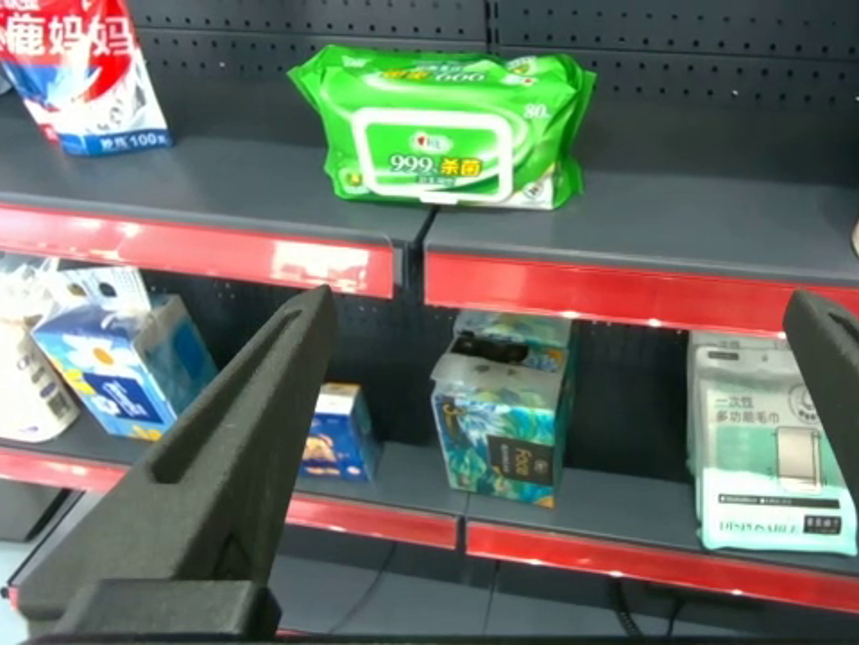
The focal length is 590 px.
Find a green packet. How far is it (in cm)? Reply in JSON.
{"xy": [451, 126], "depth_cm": 41.2}
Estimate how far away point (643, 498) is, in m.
0.721
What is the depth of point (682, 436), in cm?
77.3
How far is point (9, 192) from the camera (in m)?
0.478
